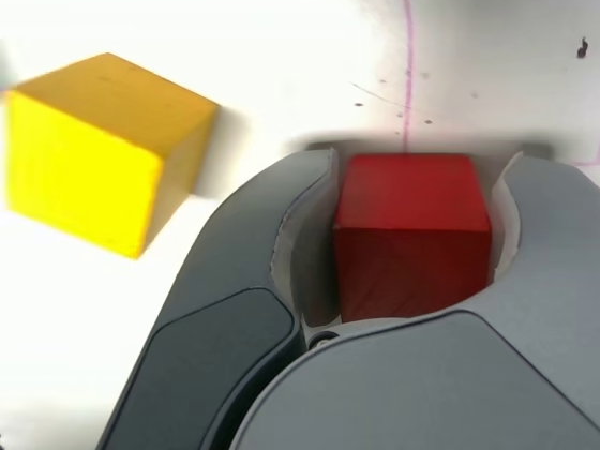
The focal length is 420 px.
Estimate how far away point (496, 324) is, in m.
0.060
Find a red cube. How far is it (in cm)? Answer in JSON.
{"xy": [413, 224], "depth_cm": 10.8}
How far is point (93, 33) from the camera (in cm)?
13.2
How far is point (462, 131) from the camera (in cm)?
13.6
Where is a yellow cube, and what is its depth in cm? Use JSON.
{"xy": [108, 138], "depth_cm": 10.5}
